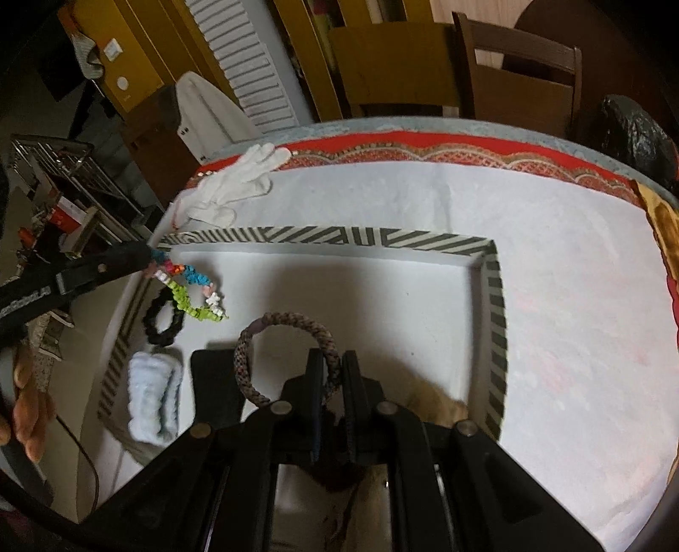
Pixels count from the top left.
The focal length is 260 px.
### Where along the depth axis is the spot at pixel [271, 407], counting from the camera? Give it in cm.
7.5 centimeters.

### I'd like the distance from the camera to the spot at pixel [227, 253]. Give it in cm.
25.7 centimeters.

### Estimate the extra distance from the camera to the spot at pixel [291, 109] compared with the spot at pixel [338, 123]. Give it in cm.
42.1 centimeters.

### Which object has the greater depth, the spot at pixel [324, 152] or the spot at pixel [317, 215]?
The spot at pixel [324, 152].

